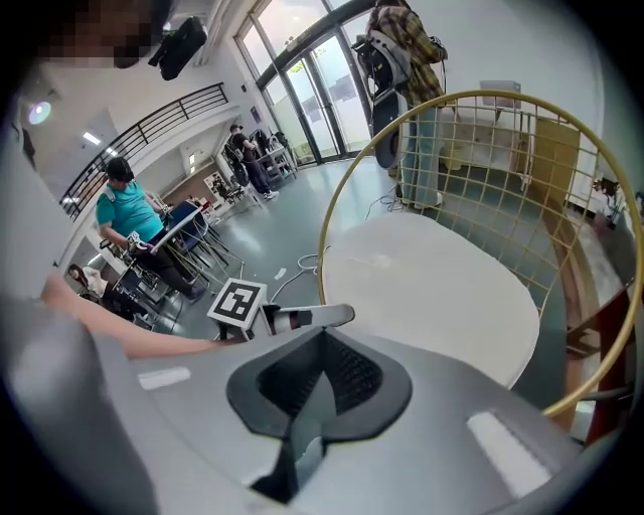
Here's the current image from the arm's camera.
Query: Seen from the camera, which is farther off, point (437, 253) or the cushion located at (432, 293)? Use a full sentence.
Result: Checking point (437, 253) against the cushion located at (432, 293), the farther from the camera turns out to be point (437, 253).
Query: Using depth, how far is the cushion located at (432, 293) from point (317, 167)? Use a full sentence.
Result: The distance from the cushion located at (432, 293) to point (317, 167) is 3530 mm.
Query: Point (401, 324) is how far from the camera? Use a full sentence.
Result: Point (401, 324) sits 205 mm from the camera.
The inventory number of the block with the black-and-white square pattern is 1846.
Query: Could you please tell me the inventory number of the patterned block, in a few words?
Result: Inventory number 1846
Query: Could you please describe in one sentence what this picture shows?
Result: A fisheye view from a gripper shows a chair with a white seat and a round gold wire back in a bright room with several people, tall glass doors and a railed upper level.
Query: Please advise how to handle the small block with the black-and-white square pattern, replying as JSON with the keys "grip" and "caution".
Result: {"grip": "hold it by its plain sides or edges", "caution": "avoid covering or scratching the printed pattern"}
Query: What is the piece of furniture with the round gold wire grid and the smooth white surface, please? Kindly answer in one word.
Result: Chair
